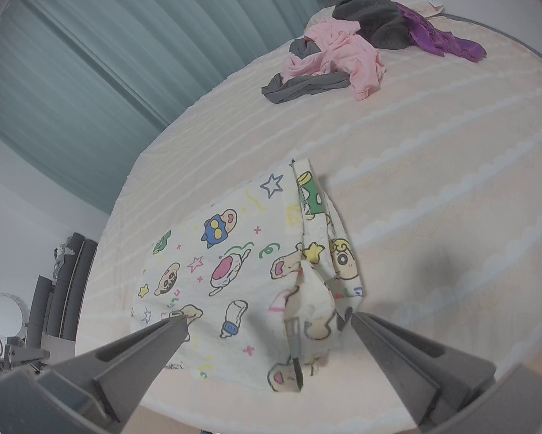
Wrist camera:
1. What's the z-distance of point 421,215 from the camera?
About 14 centimeters.
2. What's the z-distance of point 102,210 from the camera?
About 182 centimeters.
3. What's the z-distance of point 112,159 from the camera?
About 139 centimeters.
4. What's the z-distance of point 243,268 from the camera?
About 17 centimeters.
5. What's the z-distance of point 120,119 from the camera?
About 116 centimeters.
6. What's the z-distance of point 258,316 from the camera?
About 12 centimeters.
